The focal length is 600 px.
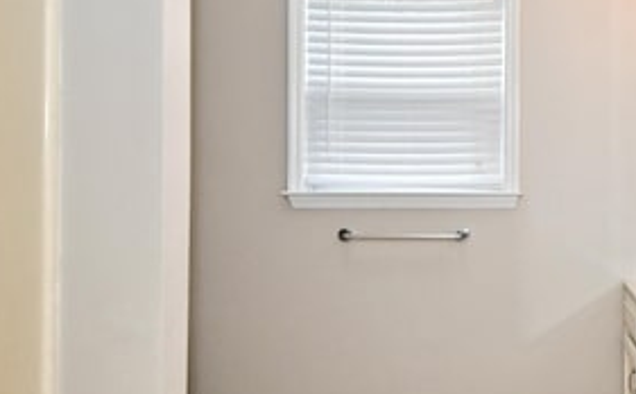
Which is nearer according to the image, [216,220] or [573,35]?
[573,35]

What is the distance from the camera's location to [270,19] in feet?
8.60

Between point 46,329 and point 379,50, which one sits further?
point 379,50

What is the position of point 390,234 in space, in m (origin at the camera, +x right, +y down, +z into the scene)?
(0.32, 0.16, 2.57)

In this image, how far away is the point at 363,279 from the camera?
2.63 metres

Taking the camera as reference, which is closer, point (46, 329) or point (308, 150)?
point (46, 329)

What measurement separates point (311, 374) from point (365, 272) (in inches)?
19.3

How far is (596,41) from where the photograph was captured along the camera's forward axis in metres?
2.28

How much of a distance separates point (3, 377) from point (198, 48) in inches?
56.4

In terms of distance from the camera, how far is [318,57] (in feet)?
8.46

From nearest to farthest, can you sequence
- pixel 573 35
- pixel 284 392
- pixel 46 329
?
pixel 46 329, pixel 573 35, pixel 284 392

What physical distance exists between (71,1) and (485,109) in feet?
4.89

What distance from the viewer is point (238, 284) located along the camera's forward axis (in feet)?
9.02

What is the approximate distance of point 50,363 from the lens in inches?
69.7

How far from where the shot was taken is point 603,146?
2.31 meters

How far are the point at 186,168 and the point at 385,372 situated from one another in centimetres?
129

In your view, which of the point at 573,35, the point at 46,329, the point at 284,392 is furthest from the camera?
the point at 284,392

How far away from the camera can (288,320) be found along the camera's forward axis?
2.72m

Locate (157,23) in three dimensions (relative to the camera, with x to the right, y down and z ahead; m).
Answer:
(-0.39, -0.46, 1.70)

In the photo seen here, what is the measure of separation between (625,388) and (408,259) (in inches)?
41.0

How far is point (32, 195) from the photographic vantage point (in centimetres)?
173

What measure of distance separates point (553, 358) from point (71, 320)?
1.77 meters

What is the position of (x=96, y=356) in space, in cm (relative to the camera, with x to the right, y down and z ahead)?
(-54, 40, 179)
